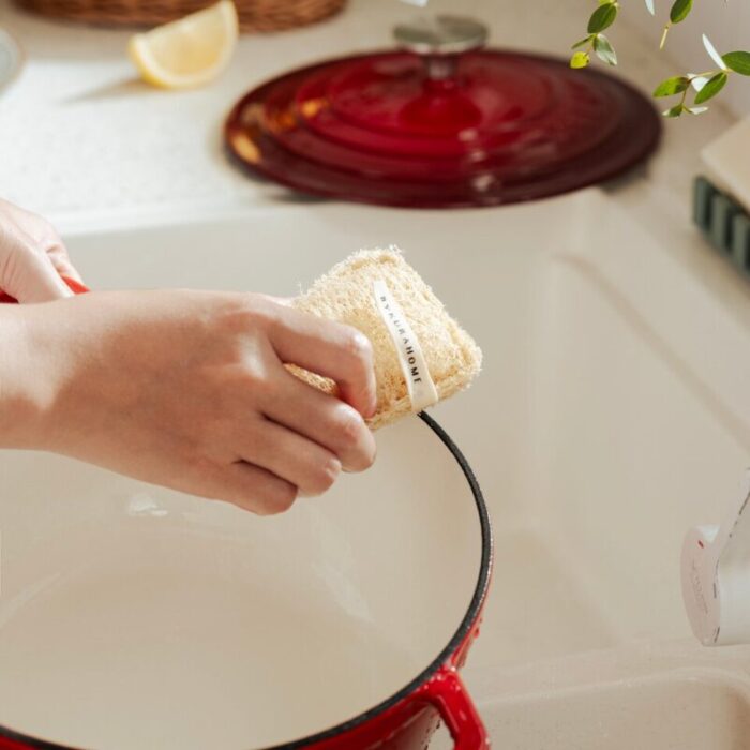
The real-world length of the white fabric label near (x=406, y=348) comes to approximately 5.0 centimeters.
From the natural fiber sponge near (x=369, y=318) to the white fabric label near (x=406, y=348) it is 2.7 centimeters.
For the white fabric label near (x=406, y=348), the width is 0.8 centimeters.
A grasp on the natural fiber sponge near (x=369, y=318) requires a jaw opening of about 6.5 centimeters.
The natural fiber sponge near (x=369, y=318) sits 76.2 centimeters from the camera.
